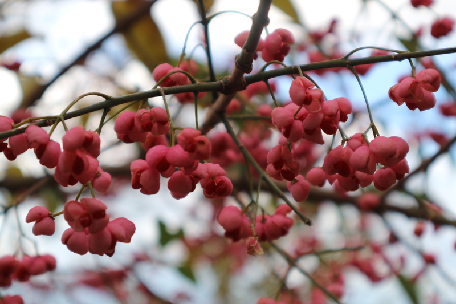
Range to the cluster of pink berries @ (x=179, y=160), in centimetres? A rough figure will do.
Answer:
Maybe 14 centimetres.
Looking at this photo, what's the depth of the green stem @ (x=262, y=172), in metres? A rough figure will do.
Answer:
Estimated at 0.17 metres.
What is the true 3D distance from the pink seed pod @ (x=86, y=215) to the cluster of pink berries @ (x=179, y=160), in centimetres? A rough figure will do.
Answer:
Somewhere around 3 centimetres.
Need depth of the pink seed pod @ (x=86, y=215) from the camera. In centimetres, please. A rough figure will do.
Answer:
Maybe 14 centimetres.
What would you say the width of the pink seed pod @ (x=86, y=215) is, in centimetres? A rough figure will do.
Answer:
1 centimetre or so.
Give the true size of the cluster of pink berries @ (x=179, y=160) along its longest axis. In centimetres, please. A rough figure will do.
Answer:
close to 3 centimetres
